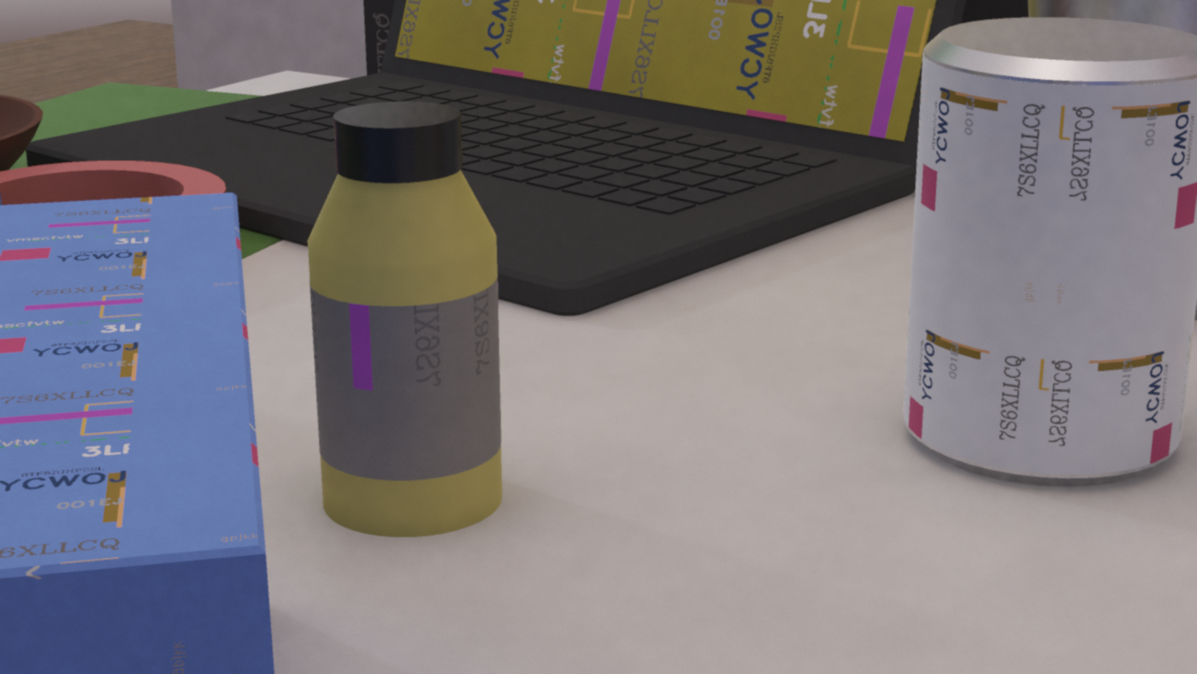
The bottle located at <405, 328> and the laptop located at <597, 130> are 399 mm apart.
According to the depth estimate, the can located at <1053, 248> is 440 mm from the camera.
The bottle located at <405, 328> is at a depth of 419 mm.
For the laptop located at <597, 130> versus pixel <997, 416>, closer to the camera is pixel <997, 416>.
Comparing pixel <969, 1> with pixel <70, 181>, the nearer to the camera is pixel <70, 181>.
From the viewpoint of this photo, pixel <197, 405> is 257 mm away.
